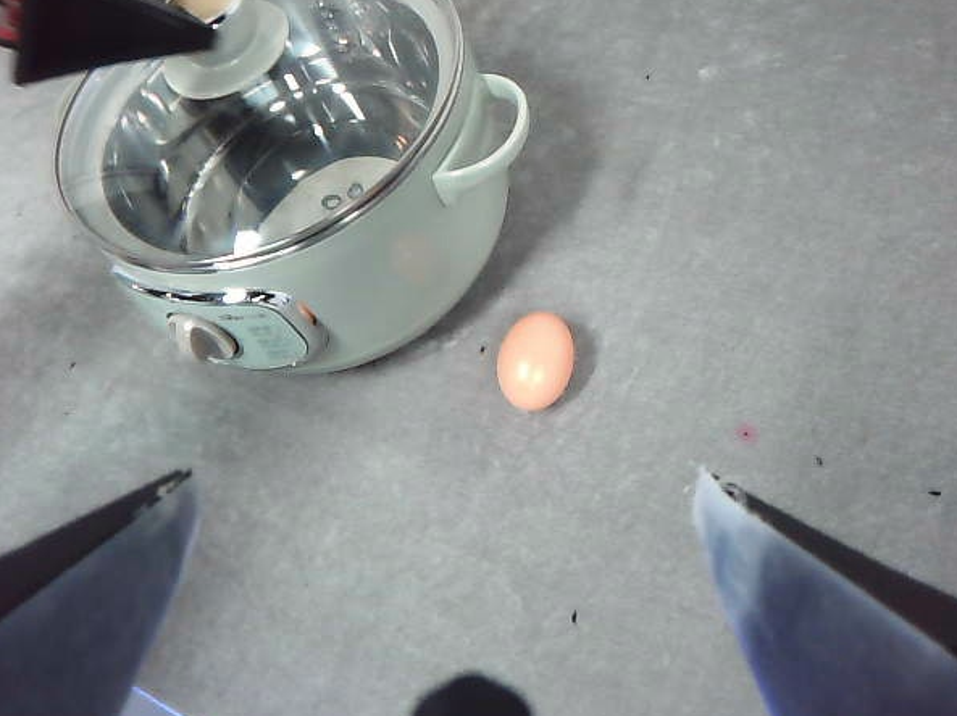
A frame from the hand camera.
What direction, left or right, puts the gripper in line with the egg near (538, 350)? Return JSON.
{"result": "right"}
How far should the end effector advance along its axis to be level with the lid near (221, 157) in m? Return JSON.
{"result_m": 0.403}
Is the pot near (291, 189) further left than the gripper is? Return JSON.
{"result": true}
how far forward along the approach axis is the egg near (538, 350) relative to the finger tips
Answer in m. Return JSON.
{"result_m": 0.256}
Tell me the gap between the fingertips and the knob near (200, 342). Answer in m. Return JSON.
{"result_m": 0.301}
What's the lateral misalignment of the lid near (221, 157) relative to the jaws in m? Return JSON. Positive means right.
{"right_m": -0.166}
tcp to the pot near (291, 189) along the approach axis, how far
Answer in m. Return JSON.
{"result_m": 0.421}
